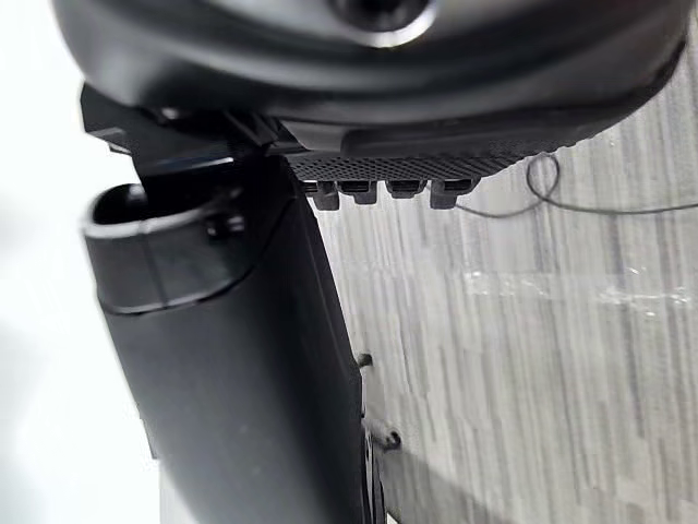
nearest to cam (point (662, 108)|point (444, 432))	Point (662, 108).
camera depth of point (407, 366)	51.5 inches.
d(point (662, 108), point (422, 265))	27.9 inches.
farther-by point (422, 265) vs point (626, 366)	18.7 inches.
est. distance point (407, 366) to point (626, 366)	29.9 inches.
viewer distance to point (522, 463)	36.1 inches.
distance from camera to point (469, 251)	37.3 inches.
